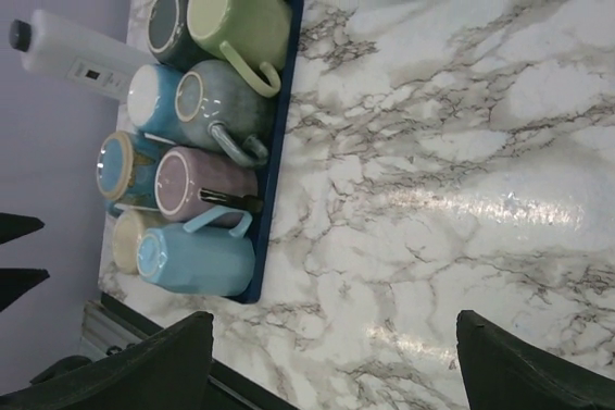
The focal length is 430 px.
1. Because of the blue mug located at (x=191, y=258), which side of the frame is the risky lane, left or right?
left
2. A crop window starts centred on the image; to move it farther from the blue mug, should it slide left or right?
right
